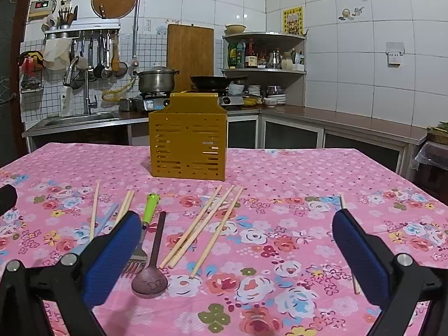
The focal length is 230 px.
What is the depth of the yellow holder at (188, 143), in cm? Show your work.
Physical span ~ 15.4 cm
Edge pixels: (149, 134), (227, 137)
Span in the image = sqrt((227 - 149)**2 + (137 - 134)**2) = 78 px
Distance = focal length * physical span / span in the image = 230 * 15.4 / 78 = 45.4 cm
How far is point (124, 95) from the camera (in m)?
1.589
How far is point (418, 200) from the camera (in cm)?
33.4
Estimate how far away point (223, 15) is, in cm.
193.9
